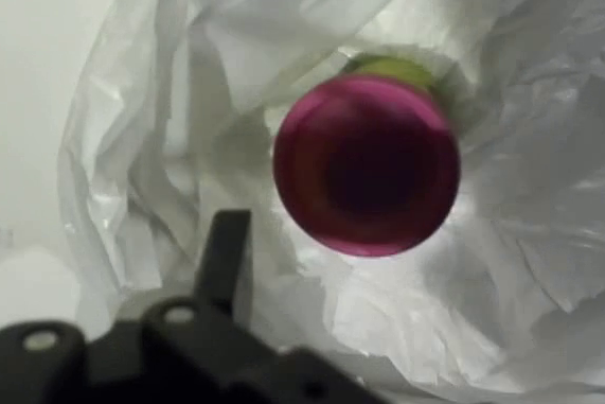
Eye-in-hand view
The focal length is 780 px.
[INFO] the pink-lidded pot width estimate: 0.050 metres
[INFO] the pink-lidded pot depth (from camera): 0.208 metres
